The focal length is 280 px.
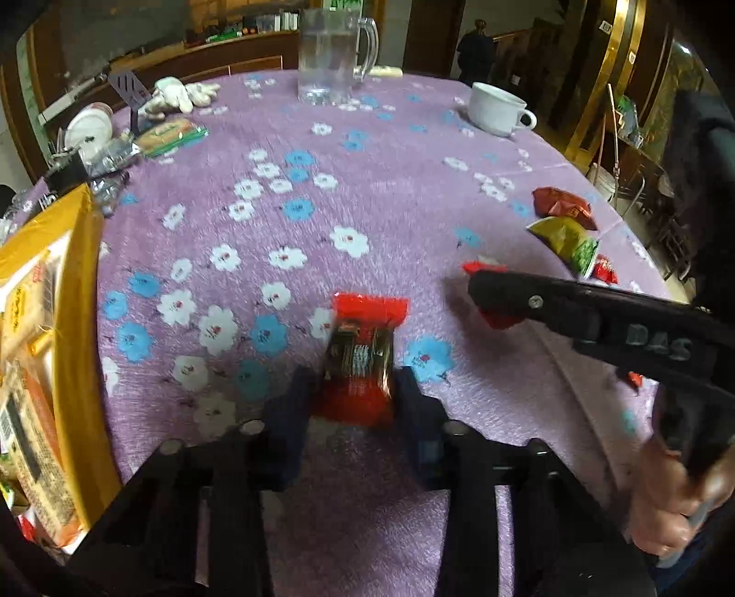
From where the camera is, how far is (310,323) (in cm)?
14.3

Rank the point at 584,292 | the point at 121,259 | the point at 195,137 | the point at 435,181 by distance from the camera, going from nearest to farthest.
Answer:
the point at 584,292 < the point at 121,259 < the point at 435,181 < the point at 195,137

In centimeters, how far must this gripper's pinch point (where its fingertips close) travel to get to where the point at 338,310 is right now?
3.1

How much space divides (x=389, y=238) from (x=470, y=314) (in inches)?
2.82

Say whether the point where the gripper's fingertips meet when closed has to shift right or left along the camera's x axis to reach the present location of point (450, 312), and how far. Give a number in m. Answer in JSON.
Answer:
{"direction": "right", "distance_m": 0.055}

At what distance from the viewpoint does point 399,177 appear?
8.87 inches

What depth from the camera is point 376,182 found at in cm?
21.7

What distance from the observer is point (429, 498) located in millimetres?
100

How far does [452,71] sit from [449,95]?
453.9cm

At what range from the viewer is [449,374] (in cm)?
13.4

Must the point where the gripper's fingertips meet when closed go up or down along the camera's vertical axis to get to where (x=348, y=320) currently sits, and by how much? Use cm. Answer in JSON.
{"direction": "up", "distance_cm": 2.6}

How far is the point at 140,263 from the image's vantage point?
141 mm

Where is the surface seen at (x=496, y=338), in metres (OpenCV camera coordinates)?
(0.082, 0.021, 0.147)

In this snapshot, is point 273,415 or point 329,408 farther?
point 329,408

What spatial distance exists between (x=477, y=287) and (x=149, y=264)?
193mm

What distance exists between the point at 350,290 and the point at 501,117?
0.357 metres

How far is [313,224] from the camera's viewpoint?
18.2 cm

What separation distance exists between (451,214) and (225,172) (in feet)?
0.631

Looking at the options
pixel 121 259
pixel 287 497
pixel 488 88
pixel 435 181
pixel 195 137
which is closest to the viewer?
pixel 287 497

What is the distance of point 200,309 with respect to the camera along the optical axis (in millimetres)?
138

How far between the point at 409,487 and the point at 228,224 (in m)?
0.187

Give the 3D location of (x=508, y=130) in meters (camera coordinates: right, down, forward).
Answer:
(0.225, -0.249, 0.313)

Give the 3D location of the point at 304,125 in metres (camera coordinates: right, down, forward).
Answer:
(-0.057, -0.201, 0.276)

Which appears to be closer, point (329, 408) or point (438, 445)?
point (438, 445)

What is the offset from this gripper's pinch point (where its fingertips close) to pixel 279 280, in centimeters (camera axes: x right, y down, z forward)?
(-4.2, -4.6, 2.5)

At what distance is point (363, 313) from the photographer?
0.131m

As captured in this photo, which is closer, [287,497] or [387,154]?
[287,497]
